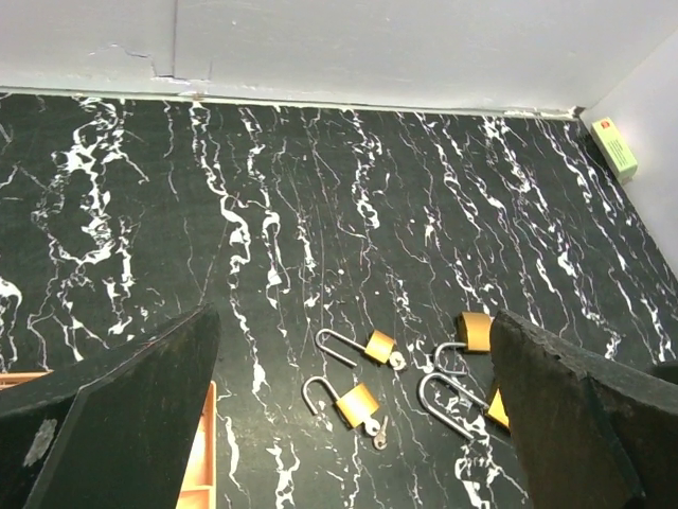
1. How far is the surface at x=134, y=137 from me, looking through this camera? [centimeters]
53.0 centimetres
2. camera to the surface at x=668, y=419 distance pls
[centimeters]
6.4 centimetres
3. Give me the range from the camera to the surface at x=605, y=278. [centimeters]
68.2 centimetres
4. How far do you reckon the surface at x=164, y=452 is from the surface at x=605, y=278? [centimeters]
72.7 centimetres
5. Which has the larger depth value, the surface at x=63, y=278 or the surface at x=164, y=452?
the surface at x=63, y=278
